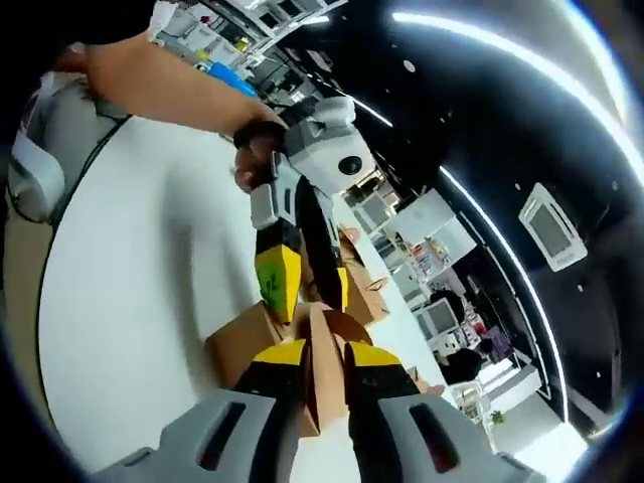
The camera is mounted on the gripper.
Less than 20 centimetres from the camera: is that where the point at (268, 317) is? yes
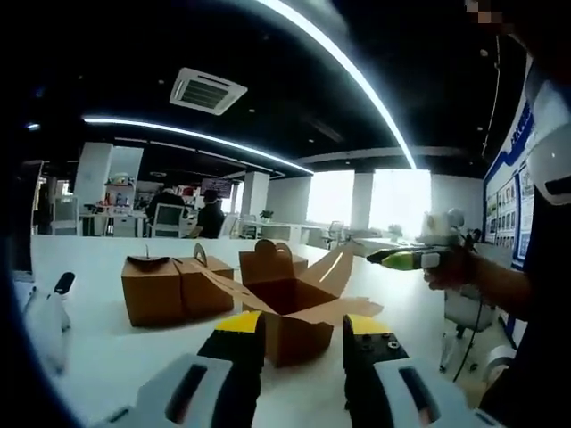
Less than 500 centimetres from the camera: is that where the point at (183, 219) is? yes
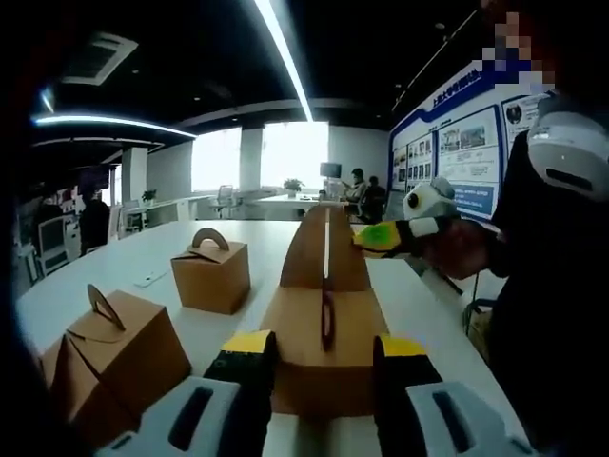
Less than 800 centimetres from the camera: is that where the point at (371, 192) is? yes
